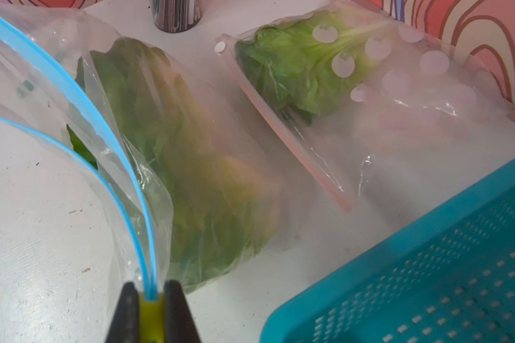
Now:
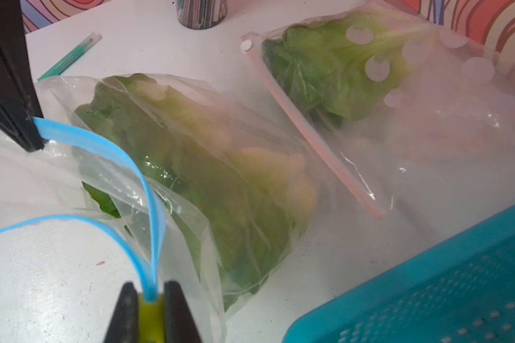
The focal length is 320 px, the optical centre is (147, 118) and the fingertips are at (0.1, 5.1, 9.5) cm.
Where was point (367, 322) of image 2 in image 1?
[350, 302]
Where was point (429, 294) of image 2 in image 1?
[408, 269]
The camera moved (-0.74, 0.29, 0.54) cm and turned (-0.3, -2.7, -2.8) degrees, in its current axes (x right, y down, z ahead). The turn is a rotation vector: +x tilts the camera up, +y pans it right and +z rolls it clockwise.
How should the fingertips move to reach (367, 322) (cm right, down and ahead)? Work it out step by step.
In image 1: (350, 302)
Lens distortion: small
Corrected for the turn = (350, 302) rotated by (0.3, 2.7, 2.8) degrees = (362, 316)
Disparity in y = 316 - 322 = -6 px, too small to triangulate
Estimated depth ≈ 21.6 cm
Right of the camera ≈ 14.9 cm
Down from the camera ≈ 12.9 cm
From the fingertips = (right, down, depth) - fingertips = (14.9, 12.9, 21.6) - (0.1, 5.1, 9.5) = (14.8, 7.8, 12.1) cm
Between the fingers? no
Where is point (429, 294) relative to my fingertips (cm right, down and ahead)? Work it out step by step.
In image 1: (408, 269)
Lens distortion: small
Corrected for the turn = (408, 269) rotated by (0.3, 2.7, 2.8) degrees = (425, 286)
Disparity in y = 286 - 294 = -8 px, too small to triangulate
Estimated depth ≈ 22.4 cm
Right of the camera ≈ 19.8 cm
Down from the camera ≈ 11.5 cm
From the fingertips = (right, down, depth) - fingertips = (19.8, 11.5, 22.4) - (0.1, 5.1, 9.5) = (19.7, 6.4, 12.9) cm
Between the fingers? no
